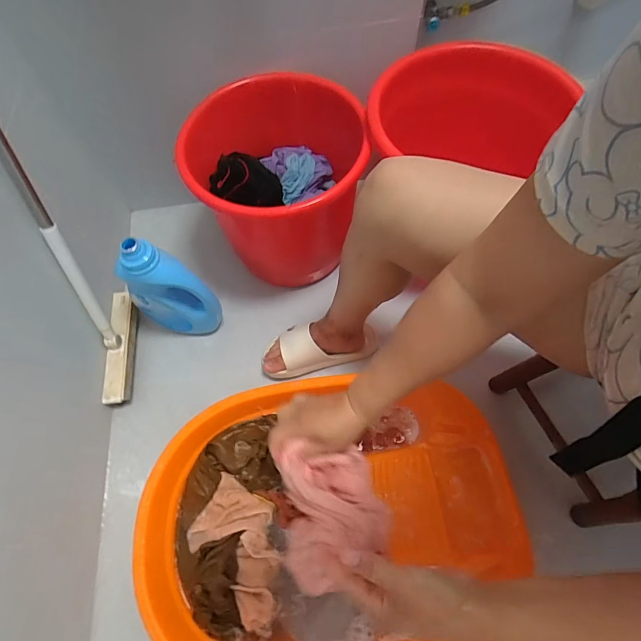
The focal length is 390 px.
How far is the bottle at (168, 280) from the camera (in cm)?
75.9
